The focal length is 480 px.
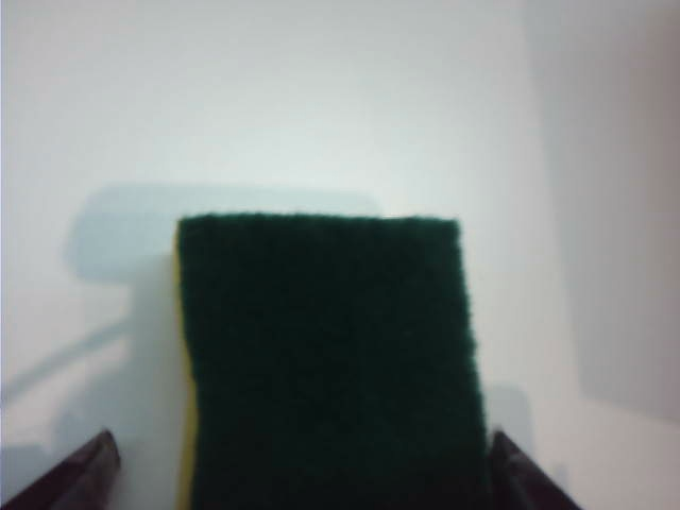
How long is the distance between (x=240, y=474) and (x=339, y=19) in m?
0.146

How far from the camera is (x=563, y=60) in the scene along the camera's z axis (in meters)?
0.207

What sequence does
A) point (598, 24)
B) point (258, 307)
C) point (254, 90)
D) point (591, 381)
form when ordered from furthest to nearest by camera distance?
1. point (598, 24)
2. point (591, 381)
3. point (254, 90)
4. point (258, 307)

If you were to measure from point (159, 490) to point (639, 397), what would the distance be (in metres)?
0.162

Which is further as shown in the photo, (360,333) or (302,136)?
(302,136)

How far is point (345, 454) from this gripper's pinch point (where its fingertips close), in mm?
14

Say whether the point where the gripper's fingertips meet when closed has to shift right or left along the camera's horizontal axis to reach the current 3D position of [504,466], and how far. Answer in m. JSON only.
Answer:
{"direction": "right", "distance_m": 0.038}

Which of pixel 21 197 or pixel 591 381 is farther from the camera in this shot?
pixel 591 381

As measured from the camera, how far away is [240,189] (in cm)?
14.0

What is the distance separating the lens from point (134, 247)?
125 mm

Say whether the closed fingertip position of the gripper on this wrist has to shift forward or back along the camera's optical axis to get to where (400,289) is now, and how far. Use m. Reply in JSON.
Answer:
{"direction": "forward", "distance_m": 0.023}

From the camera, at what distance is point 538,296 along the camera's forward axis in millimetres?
170

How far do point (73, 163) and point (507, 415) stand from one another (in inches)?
5.72

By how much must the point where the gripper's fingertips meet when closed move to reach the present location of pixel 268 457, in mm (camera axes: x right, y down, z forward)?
(-7, 4, 5)

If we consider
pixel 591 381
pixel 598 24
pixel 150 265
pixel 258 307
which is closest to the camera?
pixel 258 307

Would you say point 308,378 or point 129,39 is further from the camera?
point 129,39

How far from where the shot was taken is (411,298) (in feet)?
0.388

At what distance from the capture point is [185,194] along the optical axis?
0.438ft

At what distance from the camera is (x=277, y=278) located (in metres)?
0.108

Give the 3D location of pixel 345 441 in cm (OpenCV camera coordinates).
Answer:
(-0.1, 4.0, 10.5)

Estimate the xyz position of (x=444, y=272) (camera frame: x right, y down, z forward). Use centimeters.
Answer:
(2.5, 0.4, 12.4)

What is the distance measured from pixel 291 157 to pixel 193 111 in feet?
0.101

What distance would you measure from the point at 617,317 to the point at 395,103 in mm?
115

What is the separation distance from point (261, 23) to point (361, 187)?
0.062 meters

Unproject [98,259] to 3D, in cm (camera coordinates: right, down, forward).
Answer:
(-6.3, 0.1, 12.2)

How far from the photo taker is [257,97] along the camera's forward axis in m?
0.149

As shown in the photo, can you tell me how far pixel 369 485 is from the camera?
0.105 metres
